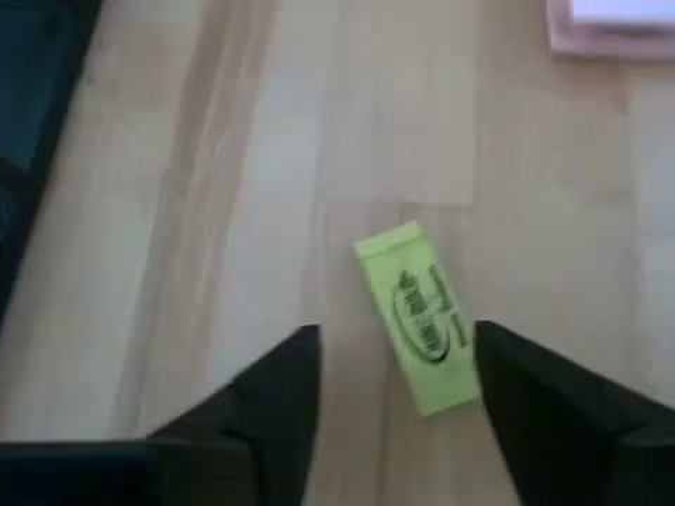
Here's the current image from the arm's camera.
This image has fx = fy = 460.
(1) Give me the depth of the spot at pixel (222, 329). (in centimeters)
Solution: In camera coordinates, the spot at pixel (222, 329) has a depth of 12.4 centimeters.
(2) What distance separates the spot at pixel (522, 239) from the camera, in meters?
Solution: Seen from the camera, the spot at pixel (522, 239) lies at a depth of 0.125 meters.
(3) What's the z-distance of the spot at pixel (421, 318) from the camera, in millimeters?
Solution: From the viewpoint of this photo, the spot at pixel (421, 318) is 116 millimeters away.
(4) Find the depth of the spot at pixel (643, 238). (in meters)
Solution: The spot at pixel (643, 238) lies at roughly 0.123 meters from the camera.
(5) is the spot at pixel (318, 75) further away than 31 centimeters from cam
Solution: No.
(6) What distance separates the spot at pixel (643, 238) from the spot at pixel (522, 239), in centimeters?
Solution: The distance of the spot at pixel (643, 238) from the spot at pixel (522, 239) is about 3.3 centimeters.
